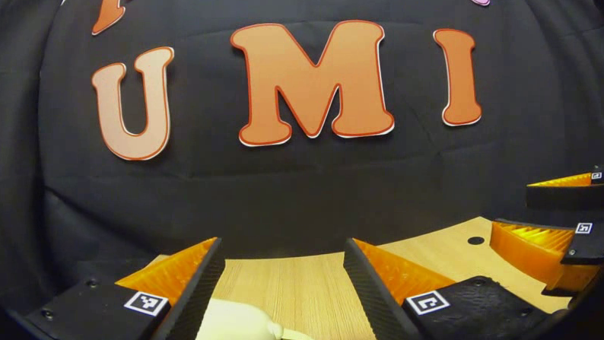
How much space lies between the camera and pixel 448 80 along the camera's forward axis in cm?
58.3

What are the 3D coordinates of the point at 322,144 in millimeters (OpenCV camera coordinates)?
(53, -71, 612)

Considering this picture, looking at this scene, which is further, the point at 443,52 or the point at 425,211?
the point at 425,211

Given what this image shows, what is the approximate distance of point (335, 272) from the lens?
60.7 cm

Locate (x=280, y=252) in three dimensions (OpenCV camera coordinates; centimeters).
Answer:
(-6.2, 28.8, 71.0)

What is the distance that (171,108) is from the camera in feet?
1.73

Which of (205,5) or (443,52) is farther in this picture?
(443,52)

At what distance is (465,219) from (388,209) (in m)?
0.34

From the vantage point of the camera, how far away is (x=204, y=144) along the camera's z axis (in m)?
0.57

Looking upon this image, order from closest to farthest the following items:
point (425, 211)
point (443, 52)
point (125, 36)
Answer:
point (125, 36), point (443, 52), point (425, 211)

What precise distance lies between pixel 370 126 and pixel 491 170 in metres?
0.49

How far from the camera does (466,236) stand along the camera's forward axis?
0.61 meters

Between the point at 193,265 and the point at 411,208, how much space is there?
723 mm

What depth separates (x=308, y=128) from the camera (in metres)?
0.58

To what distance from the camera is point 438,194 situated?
0.70m

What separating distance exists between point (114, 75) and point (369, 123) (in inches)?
28.47

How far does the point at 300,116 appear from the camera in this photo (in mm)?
569

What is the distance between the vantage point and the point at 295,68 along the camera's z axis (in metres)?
0.53

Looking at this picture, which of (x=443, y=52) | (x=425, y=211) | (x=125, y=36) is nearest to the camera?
(x=125, y=36)

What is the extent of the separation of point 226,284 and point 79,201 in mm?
586

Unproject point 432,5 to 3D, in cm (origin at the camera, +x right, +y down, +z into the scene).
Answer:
(43.3, -55.9, 51.7)

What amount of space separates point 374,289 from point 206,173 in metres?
0.57
